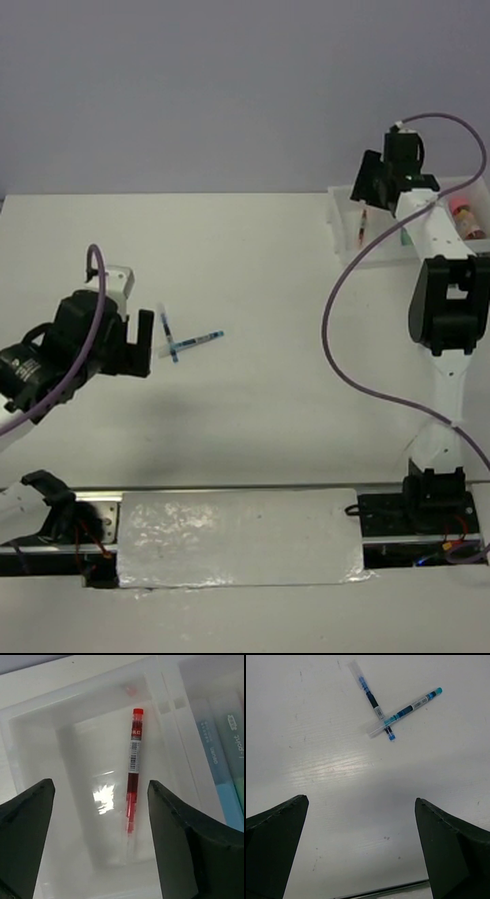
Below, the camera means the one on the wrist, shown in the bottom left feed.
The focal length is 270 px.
How far away along the pointing direction is the red pen @ 133,769 from the gripper fingertips? Reply in plain English.
0.065 meters forward.
Check the distance from my fingertips to the white tray @ 77,687. Reply in plain English.
0.073 meters away.
Operator check: the red pen @ 133,769 left or right of TCP? Reply in plain English.
I'm going with right.
